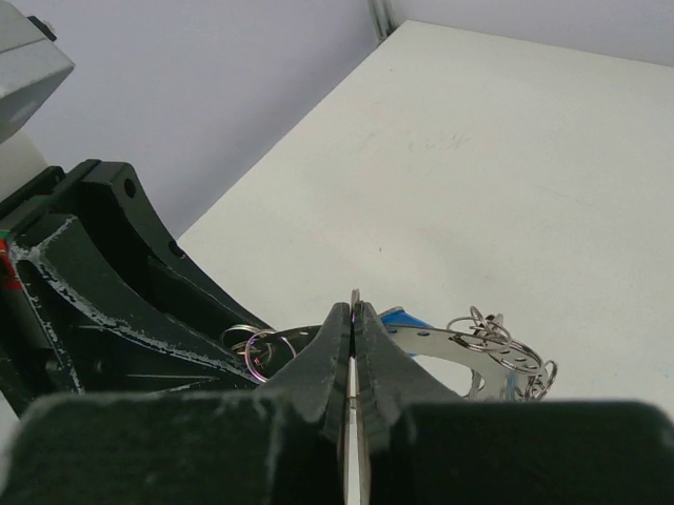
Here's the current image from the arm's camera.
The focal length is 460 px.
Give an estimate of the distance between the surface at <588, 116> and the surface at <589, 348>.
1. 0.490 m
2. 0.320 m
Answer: 2
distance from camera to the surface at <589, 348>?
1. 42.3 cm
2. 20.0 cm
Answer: 1
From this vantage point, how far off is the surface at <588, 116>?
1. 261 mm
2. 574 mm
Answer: 2
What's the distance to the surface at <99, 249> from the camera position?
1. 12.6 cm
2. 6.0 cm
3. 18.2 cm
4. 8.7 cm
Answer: 3
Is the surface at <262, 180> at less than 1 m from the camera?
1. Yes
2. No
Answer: 1
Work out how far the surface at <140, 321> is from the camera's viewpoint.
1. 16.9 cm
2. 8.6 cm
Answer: 1
